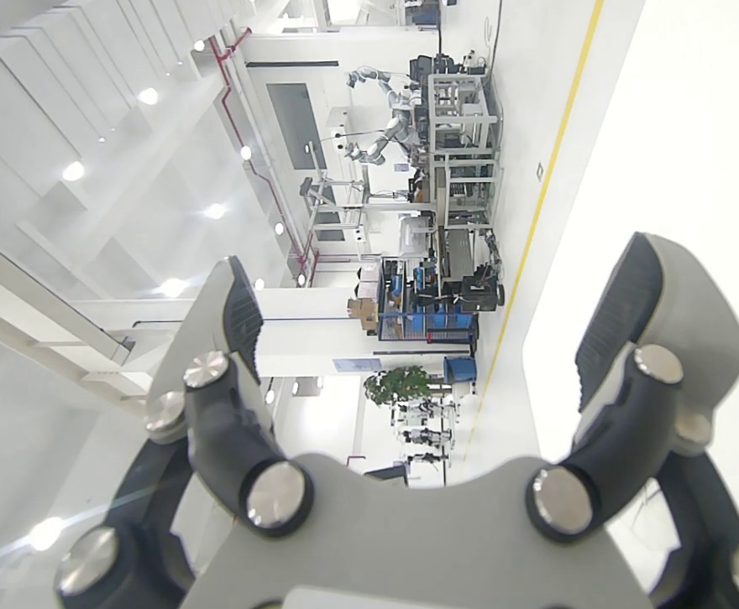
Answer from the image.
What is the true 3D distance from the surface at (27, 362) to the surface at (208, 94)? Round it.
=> Roughly 362 centimetres.
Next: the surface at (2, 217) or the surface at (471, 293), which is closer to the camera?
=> I'd say the surface at (2, 217).
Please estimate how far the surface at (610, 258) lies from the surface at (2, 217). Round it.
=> approx 384 centimetres
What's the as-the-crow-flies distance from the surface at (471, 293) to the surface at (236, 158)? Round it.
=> 454 centimetres
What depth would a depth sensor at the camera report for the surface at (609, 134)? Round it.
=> Somewhere near 44 centimetres.
